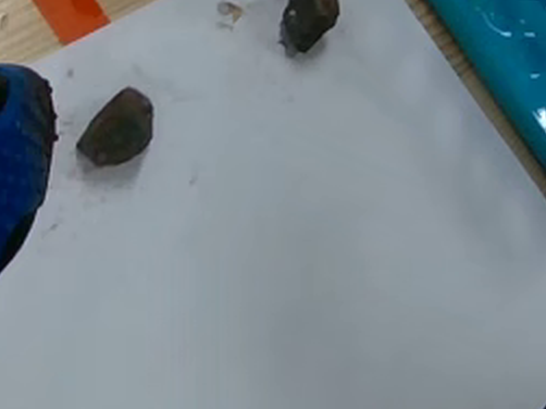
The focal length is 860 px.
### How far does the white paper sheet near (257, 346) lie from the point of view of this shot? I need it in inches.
11.4 in

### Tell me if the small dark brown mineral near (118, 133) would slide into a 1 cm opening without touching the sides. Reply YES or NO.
NO

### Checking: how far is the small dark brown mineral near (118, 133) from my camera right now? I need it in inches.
10.9 in

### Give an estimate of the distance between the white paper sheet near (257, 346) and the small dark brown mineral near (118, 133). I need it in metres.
0.086 m

